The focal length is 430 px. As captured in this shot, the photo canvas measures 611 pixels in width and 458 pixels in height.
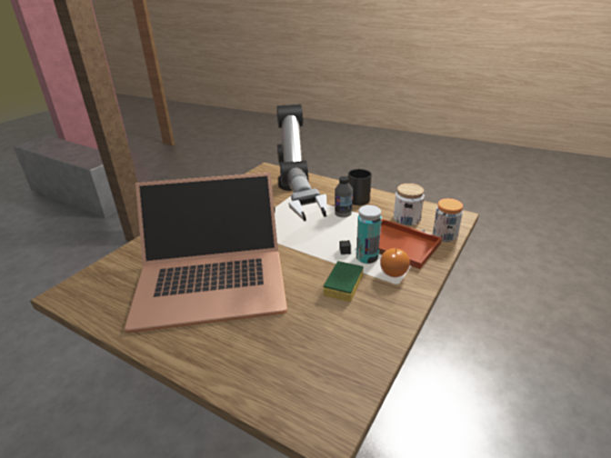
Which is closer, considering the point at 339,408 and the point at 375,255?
the point at 339,408

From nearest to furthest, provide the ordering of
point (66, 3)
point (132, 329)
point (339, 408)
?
point (339, 408) → point (132, 329) → point (66, 3)

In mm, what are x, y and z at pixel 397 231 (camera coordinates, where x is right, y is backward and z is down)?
(275, -1270, 7)

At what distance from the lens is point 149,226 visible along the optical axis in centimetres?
115.6

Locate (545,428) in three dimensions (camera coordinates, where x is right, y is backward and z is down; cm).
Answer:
(84.1, -147.5, 70.0)

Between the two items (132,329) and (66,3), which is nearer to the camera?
(132,329)

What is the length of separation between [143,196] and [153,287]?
25.2cm

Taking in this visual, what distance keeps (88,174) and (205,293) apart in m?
1.992

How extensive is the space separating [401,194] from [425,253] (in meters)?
0.198

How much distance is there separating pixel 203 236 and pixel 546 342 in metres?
1.531

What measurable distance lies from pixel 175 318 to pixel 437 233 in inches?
29.08

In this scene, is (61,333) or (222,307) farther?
(61,333)

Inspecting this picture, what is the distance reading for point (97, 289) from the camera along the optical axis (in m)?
1.091

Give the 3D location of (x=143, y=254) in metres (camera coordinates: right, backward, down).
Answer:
(-0.428, -1.152, 0.068)

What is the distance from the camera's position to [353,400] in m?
0.793

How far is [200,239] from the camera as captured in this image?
1.167 metres

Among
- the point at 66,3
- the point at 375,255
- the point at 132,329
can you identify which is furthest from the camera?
the point at 66,3

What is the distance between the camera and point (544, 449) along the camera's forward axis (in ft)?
4.635

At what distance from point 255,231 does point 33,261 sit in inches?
73.01

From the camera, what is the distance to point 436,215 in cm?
120.2

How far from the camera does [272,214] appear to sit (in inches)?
46.82

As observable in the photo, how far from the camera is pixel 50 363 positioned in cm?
181.0

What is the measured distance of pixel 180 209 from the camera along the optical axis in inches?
45.88
